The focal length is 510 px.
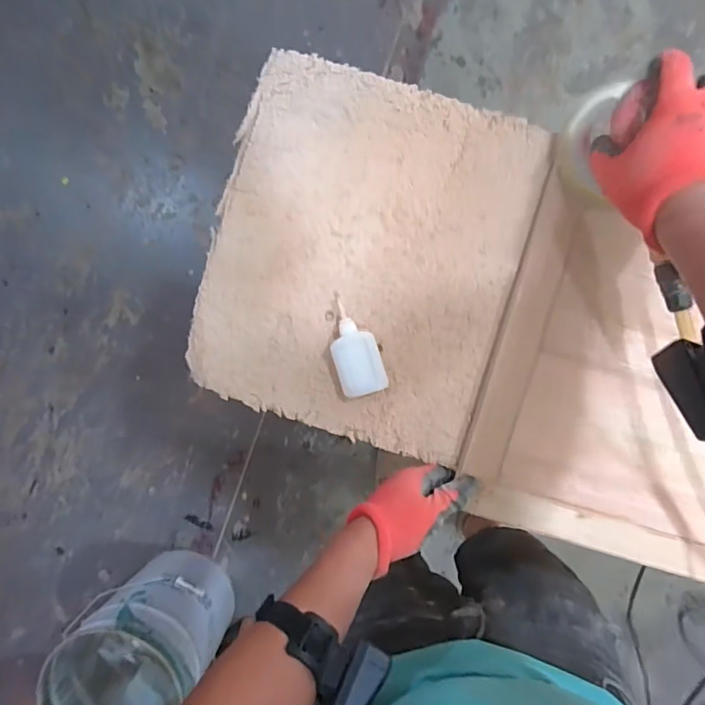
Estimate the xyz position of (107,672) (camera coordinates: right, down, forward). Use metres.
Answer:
(-0.580, 0.757, 1.210)

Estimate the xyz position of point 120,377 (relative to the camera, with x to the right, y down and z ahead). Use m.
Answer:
(-0.609, 0.066, 1.344)

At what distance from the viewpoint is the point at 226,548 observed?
1350 millimetres

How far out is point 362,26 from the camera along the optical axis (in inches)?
47.79

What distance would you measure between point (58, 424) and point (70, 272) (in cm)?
40.7

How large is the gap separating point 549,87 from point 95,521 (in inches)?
62.88

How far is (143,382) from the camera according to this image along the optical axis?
4.405 ft

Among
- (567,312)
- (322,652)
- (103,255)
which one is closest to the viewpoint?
(322,652)

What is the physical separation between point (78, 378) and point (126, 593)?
0.555 meters

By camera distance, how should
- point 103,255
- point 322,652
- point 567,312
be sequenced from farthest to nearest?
point 103,255 > point 567,312 > point 322,652

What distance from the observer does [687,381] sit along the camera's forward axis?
34.8 cm

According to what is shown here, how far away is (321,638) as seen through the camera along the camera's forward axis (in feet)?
1.300

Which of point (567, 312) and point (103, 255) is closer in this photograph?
point (567, 312)

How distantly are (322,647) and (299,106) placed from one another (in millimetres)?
489

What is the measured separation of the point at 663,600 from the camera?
127.5 cm

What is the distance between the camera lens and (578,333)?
0.497 metres

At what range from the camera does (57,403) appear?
1371mm

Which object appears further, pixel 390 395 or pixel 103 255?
pixel 103 255

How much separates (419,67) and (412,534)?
1.134 meters

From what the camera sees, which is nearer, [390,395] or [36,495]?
[390,395]

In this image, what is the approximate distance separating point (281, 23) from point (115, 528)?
1.372m

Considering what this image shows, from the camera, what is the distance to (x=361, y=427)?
1.760 feet

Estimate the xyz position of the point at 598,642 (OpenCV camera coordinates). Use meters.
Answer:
(0.275, 0.323, 0.567)
